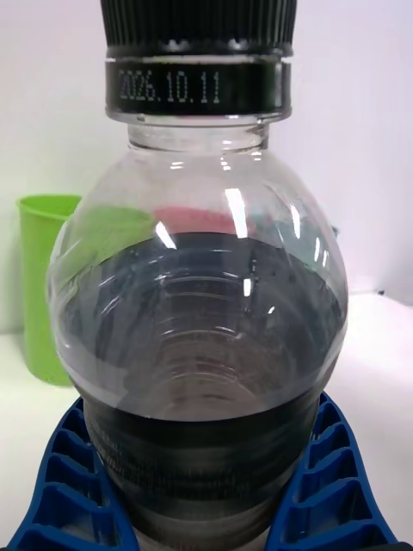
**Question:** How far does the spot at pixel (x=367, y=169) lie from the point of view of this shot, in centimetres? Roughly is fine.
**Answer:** 78 cm

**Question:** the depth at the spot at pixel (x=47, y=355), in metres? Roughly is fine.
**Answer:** 0.43 m

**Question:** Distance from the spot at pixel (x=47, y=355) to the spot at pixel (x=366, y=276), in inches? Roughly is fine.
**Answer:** 34 in

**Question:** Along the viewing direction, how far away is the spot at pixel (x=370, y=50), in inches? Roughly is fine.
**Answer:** 25 in

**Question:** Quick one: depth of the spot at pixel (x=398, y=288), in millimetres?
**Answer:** 1085 mm

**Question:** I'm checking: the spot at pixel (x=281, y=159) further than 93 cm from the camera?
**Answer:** no

